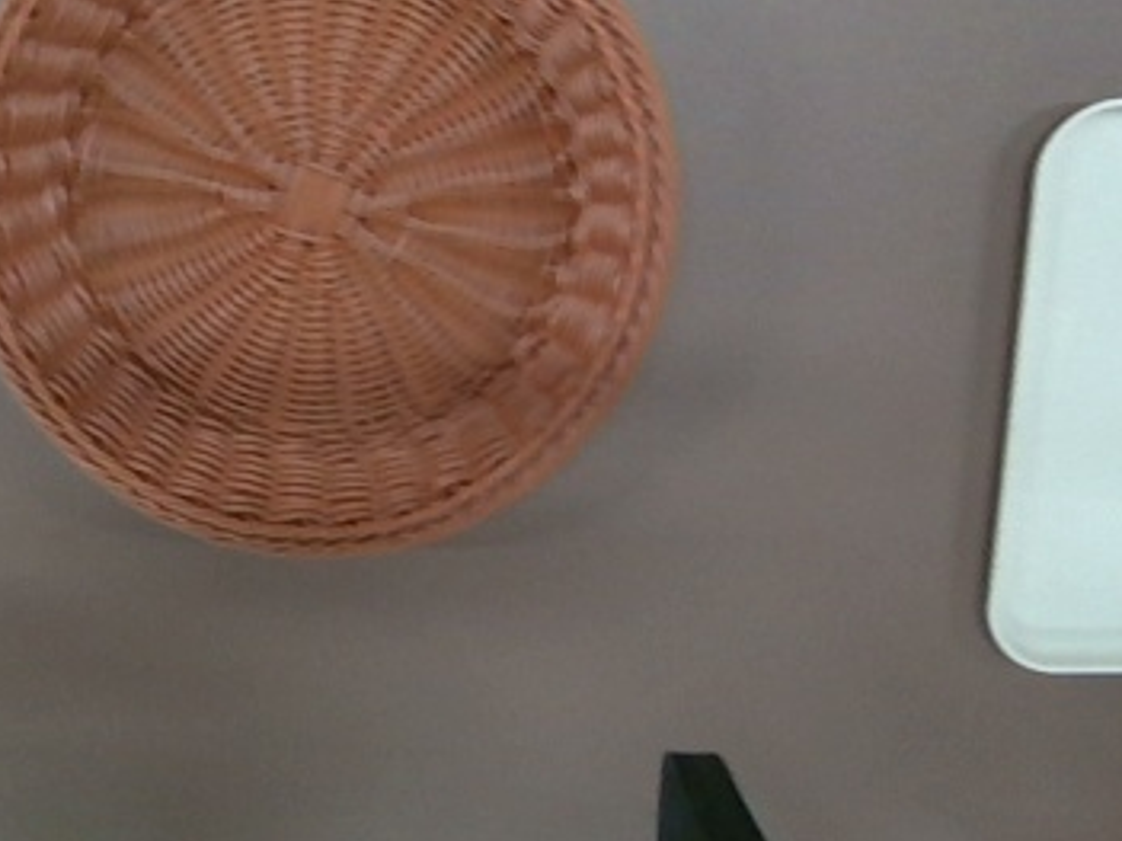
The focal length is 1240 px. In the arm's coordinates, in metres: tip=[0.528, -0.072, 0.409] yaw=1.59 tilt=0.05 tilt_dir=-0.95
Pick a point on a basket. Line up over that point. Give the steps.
Basket: pixel (318, 171)
Where the gripper would land: (397, 318)
Offset right in the image ≈ -0.034 m
Offset up in the image ≈ 0.065 m
Image right, in the arm's axes = (cos(yaw), sin(yaw)) = (cos(1.59), sin(1.59)) = (-0.019, 1.000)
Image up, in the arm's axes = (-sin(yaw), cos(yaw)) = (-1.000, -0.019)
Move = offset right × image right + offset up × image up = -0.034 × (-0.019, 1.000) + 0.065 × (-1.000, -0.019) = (-0.064, -0.035) m
Target = tip + move = (0.528, -0.072) + (-0.064, -0.035) = (0.464, -0.107) m
Distance to move = √((-0.064)² + (-0.035)²) = 0.073 m
Lined up already (within 0.02 m)? 0.073 ≥ 0.02, so no
